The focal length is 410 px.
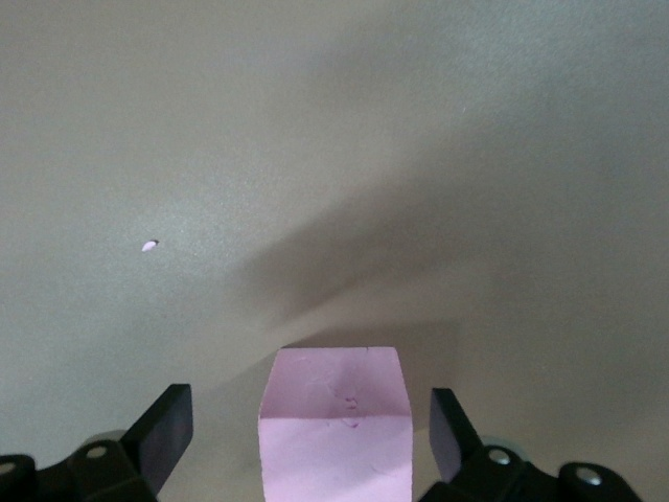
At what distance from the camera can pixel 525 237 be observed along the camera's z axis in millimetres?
205

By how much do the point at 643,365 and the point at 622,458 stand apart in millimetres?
61

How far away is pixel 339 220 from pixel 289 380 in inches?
3.21

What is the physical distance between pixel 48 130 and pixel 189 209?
7.6 centimetres

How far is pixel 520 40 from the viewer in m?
0.182

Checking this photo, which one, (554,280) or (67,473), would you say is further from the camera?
(554,280)

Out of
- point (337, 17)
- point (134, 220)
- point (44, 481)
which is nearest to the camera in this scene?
point (44, 481)

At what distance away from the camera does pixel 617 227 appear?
203 millimetres

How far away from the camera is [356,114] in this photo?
7.52 inches

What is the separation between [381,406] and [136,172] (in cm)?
16.0

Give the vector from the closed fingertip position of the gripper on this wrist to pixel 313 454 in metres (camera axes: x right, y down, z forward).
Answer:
(0.000, 0.021, 0.004)

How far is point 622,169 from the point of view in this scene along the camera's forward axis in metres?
0.196

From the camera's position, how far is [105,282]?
21.4 centimetres

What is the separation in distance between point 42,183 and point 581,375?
0.304 meters

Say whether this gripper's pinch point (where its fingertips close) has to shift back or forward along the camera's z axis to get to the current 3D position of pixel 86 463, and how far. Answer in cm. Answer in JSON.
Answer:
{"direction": "back", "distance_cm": 6.4}

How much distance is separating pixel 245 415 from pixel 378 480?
0.094 metres

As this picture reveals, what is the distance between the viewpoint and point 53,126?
0.635 ft

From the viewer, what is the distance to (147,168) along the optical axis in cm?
19.8

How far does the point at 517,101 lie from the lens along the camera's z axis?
18.9 centimetres

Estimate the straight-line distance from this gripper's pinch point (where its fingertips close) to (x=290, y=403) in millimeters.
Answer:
15

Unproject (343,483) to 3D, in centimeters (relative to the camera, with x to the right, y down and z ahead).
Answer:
(0.2, 9.8, 17.2)

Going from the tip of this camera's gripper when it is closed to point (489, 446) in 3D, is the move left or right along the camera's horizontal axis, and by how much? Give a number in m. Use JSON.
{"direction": "right", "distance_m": 0.052}

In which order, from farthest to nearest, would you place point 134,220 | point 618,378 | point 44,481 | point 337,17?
point 618,378
point 134,220
point 337,17
point 44,481

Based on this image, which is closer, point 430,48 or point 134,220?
point 430,48

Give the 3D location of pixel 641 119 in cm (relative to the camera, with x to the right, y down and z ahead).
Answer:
(14.4, -6.4, 19.0)

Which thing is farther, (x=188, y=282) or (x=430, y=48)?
(x=188, y=282)

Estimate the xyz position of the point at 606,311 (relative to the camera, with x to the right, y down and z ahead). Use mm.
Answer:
(144, 30, 215)
